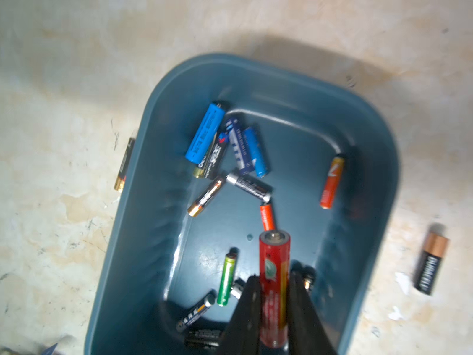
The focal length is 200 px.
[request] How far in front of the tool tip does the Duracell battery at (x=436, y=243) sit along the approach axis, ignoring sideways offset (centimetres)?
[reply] 6.4cm
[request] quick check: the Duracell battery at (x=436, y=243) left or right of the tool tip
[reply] right
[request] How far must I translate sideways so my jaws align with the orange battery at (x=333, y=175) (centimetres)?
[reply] right: 5.5cm
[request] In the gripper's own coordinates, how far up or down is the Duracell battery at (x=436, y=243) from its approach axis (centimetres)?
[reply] down: 3.4cm
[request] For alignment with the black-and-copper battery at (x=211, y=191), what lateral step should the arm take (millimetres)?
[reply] left: 53mm
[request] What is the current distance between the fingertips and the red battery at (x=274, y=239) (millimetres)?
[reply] 30mm
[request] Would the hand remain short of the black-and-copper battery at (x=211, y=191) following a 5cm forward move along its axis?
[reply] yes
